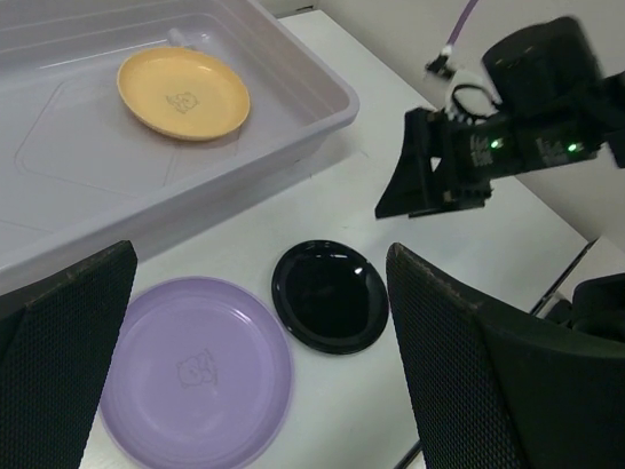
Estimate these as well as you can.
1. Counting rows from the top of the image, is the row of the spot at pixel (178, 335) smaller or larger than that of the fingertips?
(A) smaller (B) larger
(B)
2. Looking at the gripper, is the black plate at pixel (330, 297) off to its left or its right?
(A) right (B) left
(A)
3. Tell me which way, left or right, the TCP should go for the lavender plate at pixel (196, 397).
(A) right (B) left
(B)
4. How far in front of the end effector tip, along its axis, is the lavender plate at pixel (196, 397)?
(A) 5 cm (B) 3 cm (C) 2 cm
(A)
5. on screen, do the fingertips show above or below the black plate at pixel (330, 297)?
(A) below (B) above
(B)
